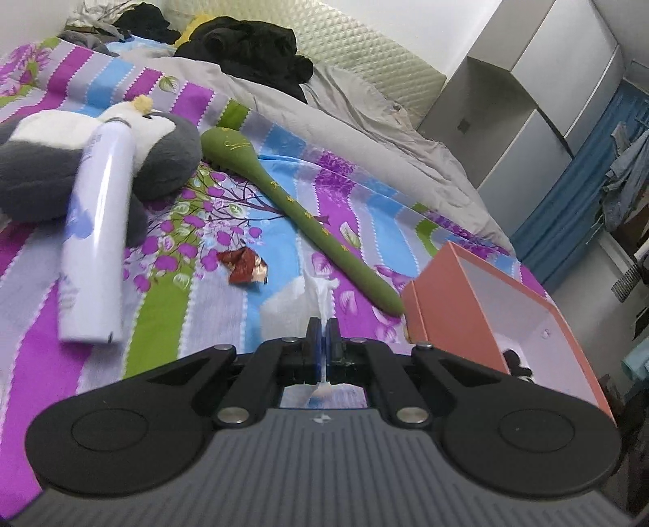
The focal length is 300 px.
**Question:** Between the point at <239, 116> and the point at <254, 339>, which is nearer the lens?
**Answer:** the point at <254, 339>

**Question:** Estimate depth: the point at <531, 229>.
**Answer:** about 2.10 m

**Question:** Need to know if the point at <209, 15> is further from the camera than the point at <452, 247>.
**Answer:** yes

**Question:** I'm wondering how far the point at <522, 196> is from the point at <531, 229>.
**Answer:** about 0.35 m

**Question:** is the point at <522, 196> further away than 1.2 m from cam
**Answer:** yes

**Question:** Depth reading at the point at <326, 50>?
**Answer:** about 1.51 m

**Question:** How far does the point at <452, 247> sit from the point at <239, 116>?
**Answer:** about 0.45 m

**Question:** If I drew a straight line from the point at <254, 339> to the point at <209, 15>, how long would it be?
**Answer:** about 1.81 m

